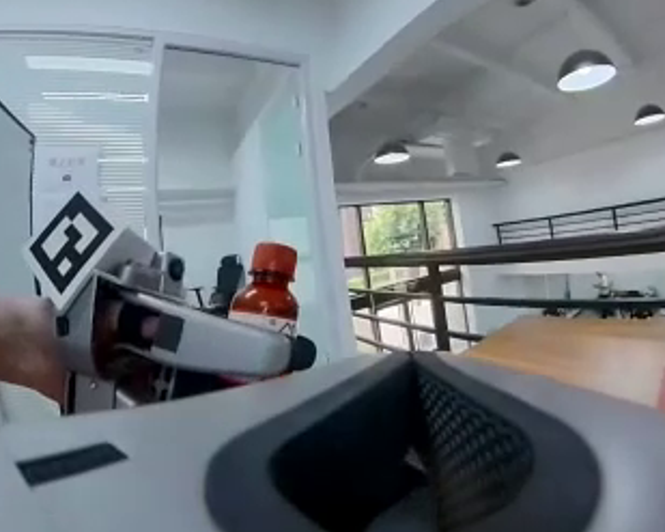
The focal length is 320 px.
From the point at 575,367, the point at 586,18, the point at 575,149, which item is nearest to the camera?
the point at 575,367

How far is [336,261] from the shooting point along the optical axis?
85.33 inches

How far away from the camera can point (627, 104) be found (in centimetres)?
396.3

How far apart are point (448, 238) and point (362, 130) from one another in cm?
368.6

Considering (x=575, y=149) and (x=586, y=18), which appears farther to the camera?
(x=575, y=149)

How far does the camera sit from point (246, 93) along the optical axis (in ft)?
6.955

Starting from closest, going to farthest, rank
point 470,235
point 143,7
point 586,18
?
point 143,7 → point 586,18 → point 470,235

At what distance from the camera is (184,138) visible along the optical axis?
1.999m

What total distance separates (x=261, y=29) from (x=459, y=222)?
6379mm

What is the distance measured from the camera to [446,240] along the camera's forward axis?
7639 millimetres

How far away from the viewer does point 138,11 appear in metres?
1.585

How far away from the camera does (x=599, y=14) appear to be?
2508mm

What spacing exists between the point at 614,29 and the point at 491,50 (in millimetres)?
1988

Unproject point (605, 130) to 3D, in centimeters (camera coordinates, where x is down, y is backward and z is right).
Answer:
(-254.1, -454.9, 533.5)

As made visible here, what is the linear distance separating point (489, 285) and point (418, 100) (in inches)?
187.71

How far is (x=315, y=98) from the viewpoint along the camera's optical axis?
209.5 cm

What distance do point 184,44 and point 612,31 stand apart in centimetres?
545.1

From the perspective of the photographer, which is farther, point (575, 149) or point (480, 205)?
point (480, 205)

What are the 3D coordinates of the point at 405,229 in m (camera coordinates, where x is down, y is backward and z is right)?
(-0.802, -7.174, 1.626)

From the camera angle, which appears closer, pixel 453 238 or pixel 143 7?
pixel 143 7

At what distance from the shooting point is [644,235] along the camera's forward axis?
26.82 inches

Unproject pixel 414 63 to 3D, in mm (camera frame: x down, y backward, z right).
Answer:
(-2975, -4084, 1099)

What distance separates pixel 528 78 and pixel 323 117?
426.8cm
